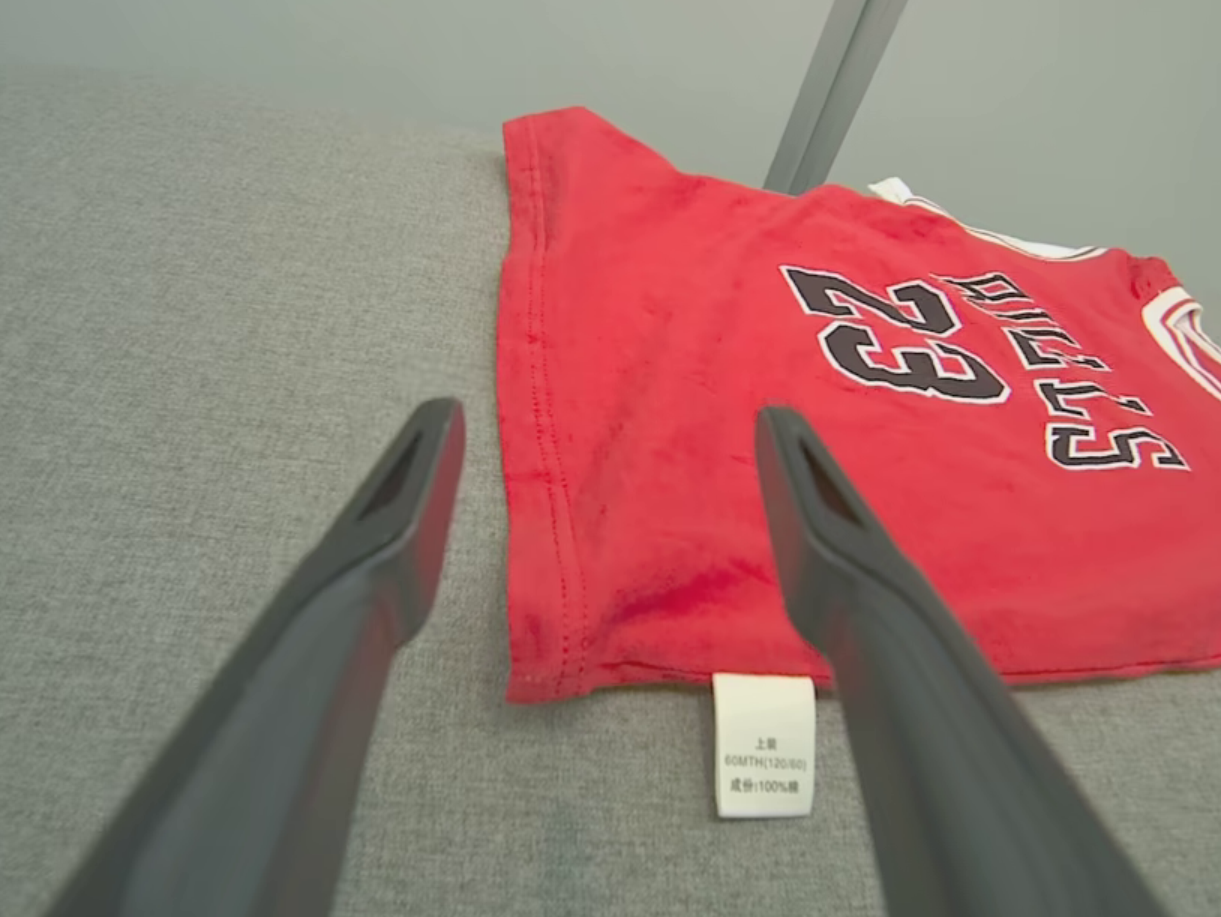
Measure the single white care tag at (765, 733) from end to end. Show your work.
Physical size ~ 3.1 cm
Edge pixels: (765, 676), (765, 818)
Size in pixels = 818 - 676 = 142 px
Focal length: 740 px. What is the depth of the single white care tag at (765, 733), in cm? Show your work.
Distance from the camera = focal length * physical size / size in pixels = 740 * 3.1 / 142 = 16.2 cm
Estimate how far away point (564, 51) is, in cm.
67.3
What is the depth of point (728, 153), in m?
0.761
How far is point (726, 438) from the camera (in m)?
0.237
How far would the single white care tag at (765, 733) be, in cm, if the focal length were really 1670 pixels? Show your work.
Distance from the camera = focal length * physical size / size in pixels = 1670 * 3.1 / 142 = 36.5 cm
